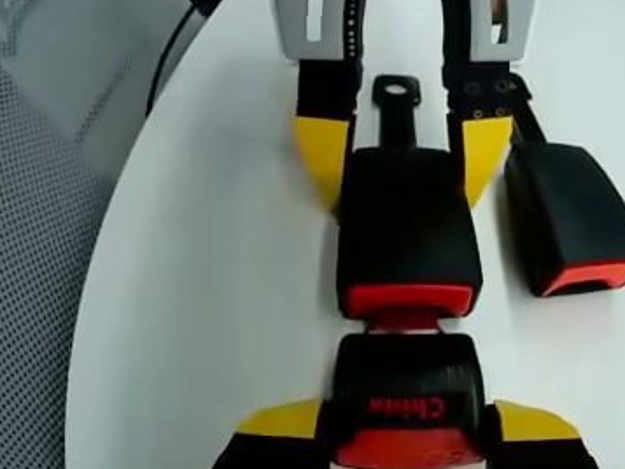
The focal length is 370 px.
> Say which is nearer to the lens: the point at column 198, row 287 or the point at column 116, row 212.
the point at column 198, row 287
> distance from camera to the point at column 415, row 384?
approximately 4.1 inches
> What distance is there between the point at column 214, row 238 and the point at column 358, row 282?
approximately 3.2 inches
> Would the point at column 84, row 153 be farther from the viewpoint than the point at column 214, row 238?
yep
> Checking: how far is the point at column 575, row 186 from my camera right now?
approximately 5.2 inches
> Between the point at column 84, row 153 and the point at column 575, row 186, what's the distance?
approximately 11.5 inches
